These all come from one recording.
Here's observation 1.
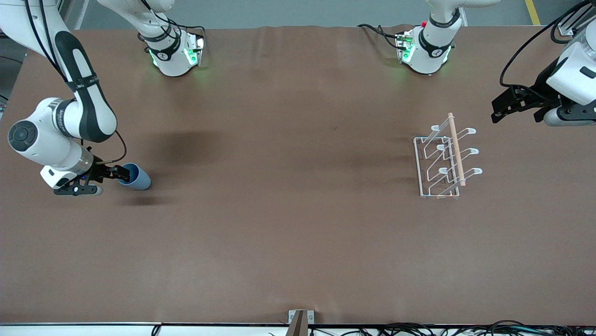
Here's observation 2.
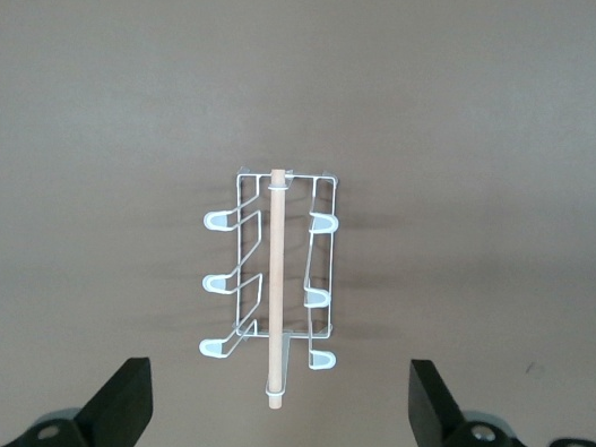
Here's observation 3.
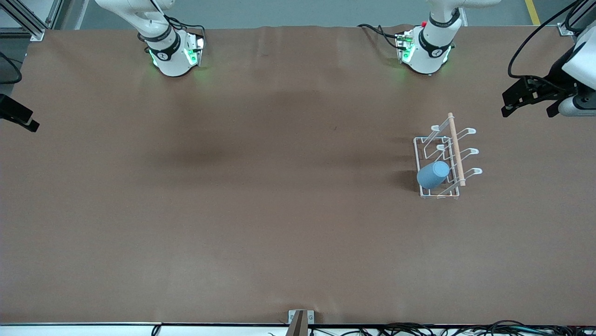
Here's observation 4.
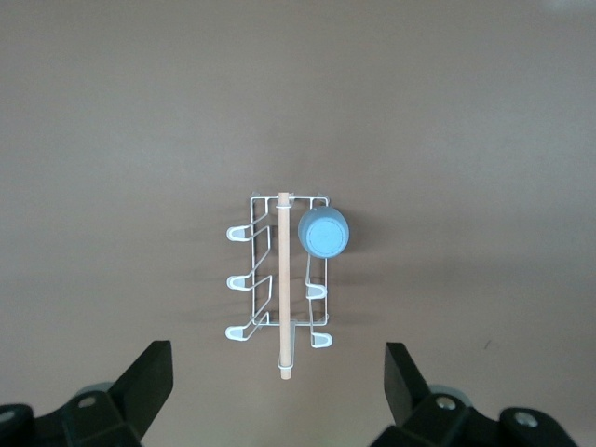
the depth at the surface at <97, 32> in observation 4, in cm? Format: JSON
{"answer_cm": 59.8}
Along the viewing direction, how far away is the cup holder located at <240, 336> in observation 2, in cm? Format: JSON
{"answer_cm": 63.4}
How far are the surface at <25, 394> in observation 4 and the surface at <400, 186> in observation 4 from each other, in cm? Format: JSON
{"answer_cm": 80.0}
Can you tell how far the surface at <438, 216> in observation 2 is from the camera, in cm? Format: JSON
{"answer_cm": 59.8}
